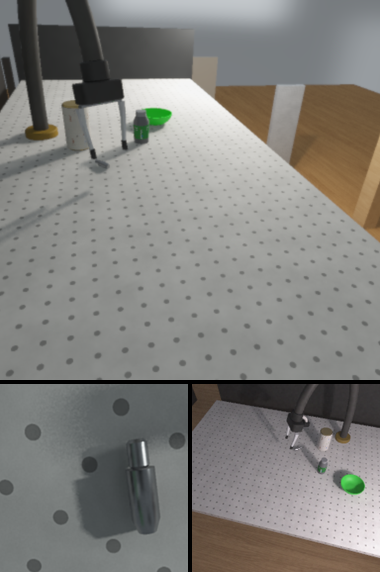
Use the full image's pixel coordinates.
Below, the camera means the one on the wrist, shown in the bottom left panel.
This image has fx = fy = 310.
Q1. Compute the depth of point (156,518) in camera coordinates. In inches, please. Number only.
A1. 6

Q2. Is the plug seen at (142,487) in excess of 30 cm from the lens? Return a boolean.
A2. false

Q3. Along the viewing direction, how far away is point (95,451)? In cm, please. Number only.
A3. 16

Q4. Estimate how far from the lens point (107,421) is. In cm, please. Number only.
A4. 16

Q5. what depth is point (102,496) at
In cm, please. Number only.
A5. 16

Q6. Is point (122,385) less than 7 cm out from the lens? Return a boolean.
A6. false

